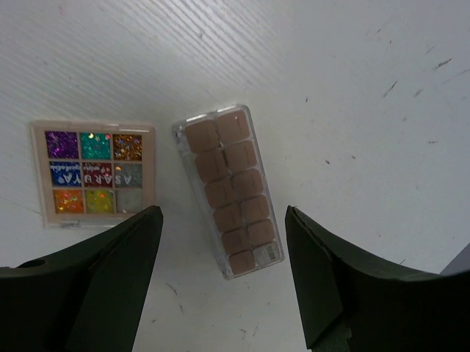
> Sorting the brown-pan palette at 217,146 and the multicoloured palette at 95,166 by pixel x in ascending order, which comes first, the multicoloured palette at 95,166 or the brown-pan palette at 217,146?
The multicoloured palette
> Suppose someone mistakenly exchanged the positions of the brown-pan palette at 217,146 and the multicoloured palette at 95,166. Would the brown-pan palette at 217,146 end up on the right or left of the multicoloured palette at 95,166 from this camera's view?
Left
